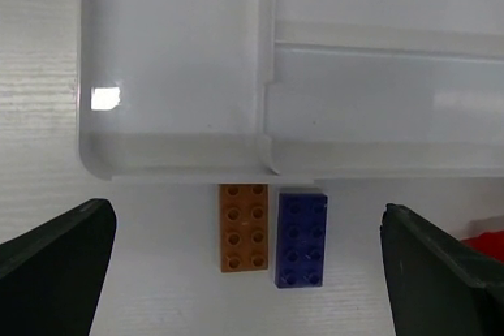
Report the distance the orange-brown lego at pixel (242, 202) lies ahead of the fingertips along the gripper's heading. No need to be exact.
11 centimeters.
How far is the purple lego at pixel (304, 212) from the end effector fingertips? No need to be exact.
20 centimeters.
